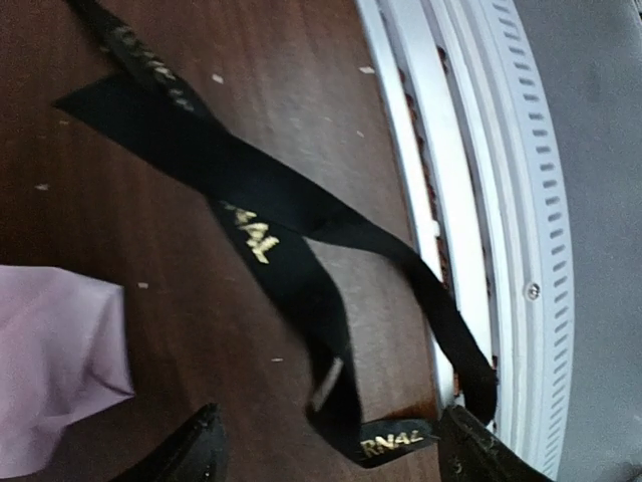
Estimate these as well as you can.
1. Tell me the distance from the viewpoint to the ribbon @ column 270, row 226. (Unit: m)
The camera is 0.133m from the ribbon @ column 270, row 226.
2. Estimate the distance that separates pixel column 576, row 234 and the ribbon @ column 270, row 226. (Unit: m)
Just about 0.210m.
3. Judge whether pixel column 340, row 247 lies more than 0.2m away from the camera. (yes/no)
no
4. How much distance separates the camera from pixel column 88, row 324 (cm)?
Roughly 10.8cm from the viewpoint.
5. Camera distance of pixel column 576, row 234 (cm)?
Roughly 19.7cm from the viewpoint.
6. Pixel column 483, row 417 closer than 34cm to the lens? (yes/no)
yes
